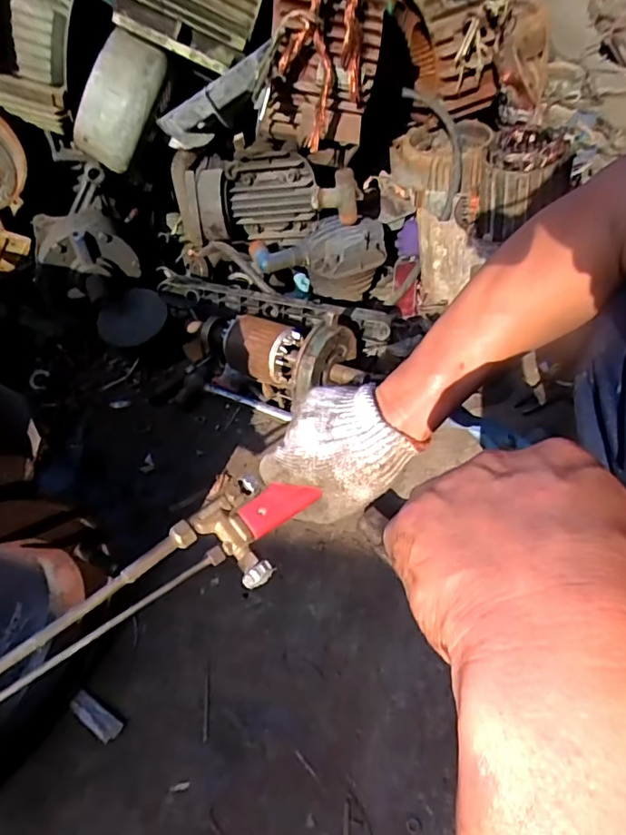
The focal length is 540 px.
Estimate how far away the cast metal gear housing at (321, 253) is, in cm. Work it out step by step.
Edge pixels: (249, 251), (386, 259)
Physical size: about 25.4 cm
Size in pixels = sqrt((386 - 249)^2 + (259 - 251)^2) = 137 px
Depth = focal length * physical size / size in pixels = 540 * 25.4 / 137 = 100.1 cm
